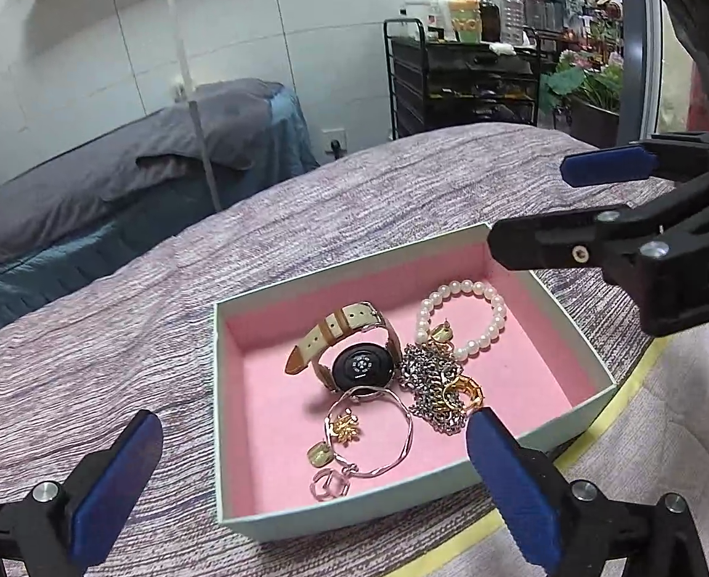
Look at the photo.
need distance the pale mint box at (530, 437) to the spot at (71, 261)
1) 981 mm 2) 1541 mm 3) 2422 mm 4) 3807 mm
1
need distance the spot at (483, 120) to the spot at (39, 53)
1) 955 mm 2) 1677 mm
2
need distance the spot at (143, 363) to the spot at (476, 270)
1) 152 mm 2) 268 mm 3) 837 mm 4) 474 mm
2
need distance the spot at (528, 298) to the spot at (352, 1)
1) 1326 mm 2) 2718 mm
1
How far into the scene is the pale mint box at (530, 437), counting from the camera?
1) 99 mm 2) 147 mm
2
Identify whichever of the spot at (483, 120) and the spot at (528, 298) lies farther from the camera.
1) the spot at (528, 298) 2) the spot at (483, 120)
2
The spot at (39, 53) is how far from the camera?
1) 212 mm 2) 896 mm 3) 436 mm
2
